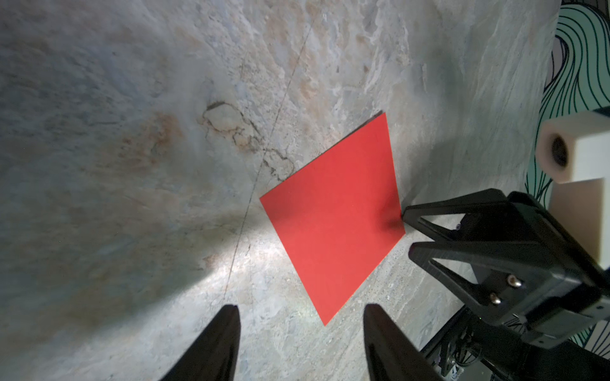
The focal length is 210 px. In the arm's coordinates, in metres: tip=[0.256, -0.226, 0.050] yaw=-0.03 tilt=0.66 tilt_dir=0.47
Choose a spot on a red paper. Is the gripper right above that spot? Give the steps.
Red paper: at (333, 209)
Going straight down, the gripper lands at: (259, 269)
Offset right in the picture ≈ 0.059 m
Offset up in the picture ≈ 0.028 m
Picture right, in the arm's axes = (cos(yaw), sin(yaw)) = (cos(-0.03), sin(-0.03)) = (1.000, -0.030)
Picture up, in the arm's axes = (-sin(yaw), cos(yaw)) = (0.030, 1.000)
Move = offset right * picture right + offset up * picture up = 0.059 * (1.000, -0.030) + 0.028 * (0.030, 1.000) = (0.060, 0.026) m
New position = tip + move = (0.256, -0.226) + (0.060, 0.026) = (0.316, -0.200) m
Distance to move = sqrt(0.060^2 + 0.026^2) = 0.065 m
Lined up (within 0.02 m)? 0.065 >= 0.02, so no
